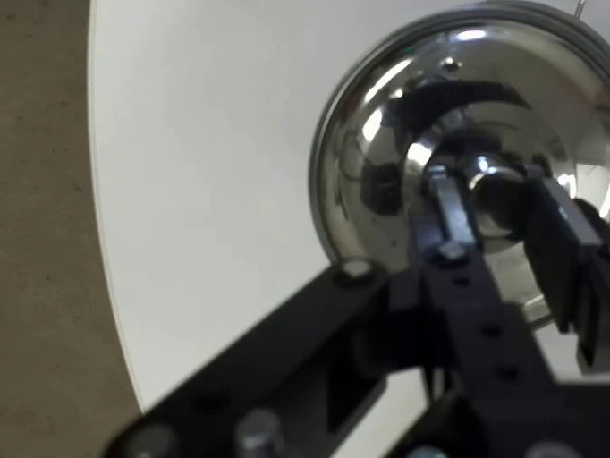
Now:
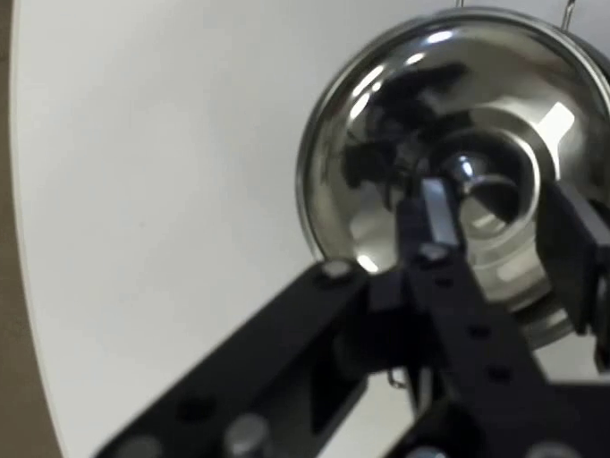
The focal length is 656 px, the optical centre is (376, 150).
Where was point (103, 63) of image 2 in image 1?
[173, 8]
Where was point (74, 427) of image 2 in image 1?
[136, 326]
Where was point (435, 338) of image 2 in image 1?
on the gripper
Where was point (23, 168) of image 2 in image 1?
[101, 99]
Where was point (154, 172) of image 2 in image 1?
[213, 105]
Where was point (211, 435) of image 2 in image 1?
on the gripper
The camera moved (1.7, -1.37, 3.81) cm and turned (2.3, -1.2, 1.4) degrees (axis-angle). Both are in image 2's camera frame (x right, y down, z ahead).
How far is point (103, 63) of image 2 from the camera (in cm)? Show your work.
In image 1: (173, 8)
Lens distortion: small
With the camera's turn undone = (173, 8) rotated by (-2.3, 1.2, -1.4) degrees = (186, 41)
Disparity in x = 186 - 103 = 83 px
Pixels from centre = 186 - 376 = -190 px
Depth = (focal length * move right - pixels from centre * move ahead) / disparity = (656 * 1.7 - (-190) * 3.81) / 83 = (1115.2 - (-723.9)) / 83 = 1839.1 / 83 = 22.2 cm
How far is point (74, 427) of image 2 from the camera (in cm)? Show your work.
In image 1: (136, 326)
Lens distortion: small
With the camera's turn undone = (136, 326) rotated by (-2.3, 1.2, -1.4) degrees = (153, 359)
Disparity in x = 153 - 74 = 79 px
Pixels from centre = 153 - 376 = -223 px
Depth = (focal length * move right - pixels from centre * move ahead) / disparity = (656 * 1.7 - (-223) * 3.81) / 79 = (1115.2 - (-849.63)) / 79 = 1964.83 / 79 = 24.9 cm
